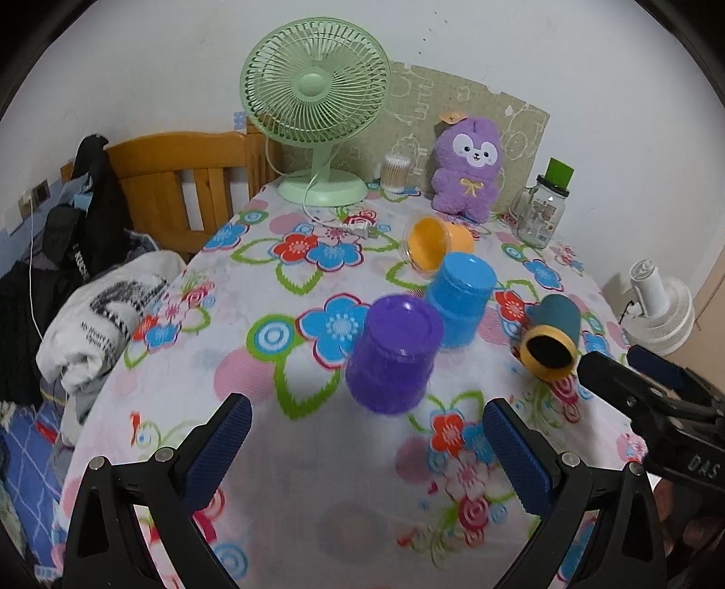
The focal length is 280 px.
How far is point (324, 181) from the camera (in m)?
0.480
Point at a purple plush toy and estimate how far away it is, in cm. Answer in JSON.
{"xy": [469, 167], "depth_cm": 44.2}
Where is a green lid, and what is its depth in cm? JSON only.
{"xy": [559, 174], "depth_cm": 37.5}
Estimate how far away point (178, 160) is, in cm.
50.5
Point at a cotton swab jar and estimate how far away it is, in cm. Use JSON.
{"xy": [397, 171], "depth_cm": 51.3}
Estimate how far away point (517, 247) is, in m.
0.467
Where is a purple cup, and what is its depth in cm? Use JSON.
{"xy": [393, 354], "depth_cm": 16.8}
